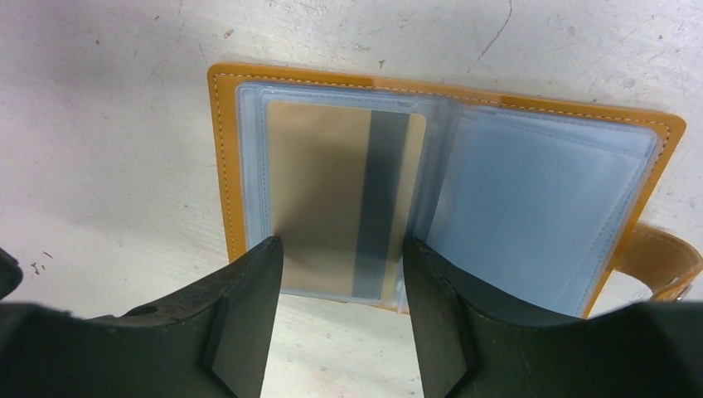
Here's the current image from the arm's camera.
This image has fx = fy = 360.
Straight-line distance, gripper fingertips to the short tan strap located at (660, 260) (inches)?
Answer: about 5 in
